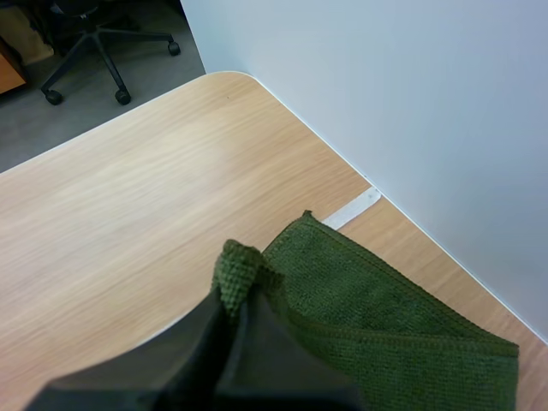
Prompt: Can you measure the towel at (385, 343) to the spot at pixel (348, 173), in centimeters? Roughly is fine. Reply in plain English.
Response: Measured in 3D, the distance from the towel at (385, 343) to the spot at pixel (348, 173) is 13 centimeters.

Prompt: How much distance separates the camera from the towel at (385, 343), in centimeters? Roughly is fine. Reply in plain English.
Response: In this image, the depth of the towel at (385, 343) is roughly 17 centimeters.

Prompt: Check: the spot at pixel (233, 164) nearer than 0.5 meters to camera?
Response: Yes.

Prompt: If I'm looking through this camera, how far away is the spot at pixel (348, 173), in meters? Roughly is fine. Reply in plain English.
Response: The estimated depth of the spot at pixel (348, 173) from the camera is 0.25 meters.

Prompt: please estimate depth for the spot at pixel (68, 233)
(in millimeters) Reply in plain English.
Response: The estimated depth of the spot at pixel (68, 233) from the camera is 254 millimeters.

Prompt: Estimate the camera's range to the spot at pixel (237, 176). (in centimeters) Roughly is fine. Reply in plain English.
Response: The spot at pixel (237, 176) sits 26 centimeters from the camera.

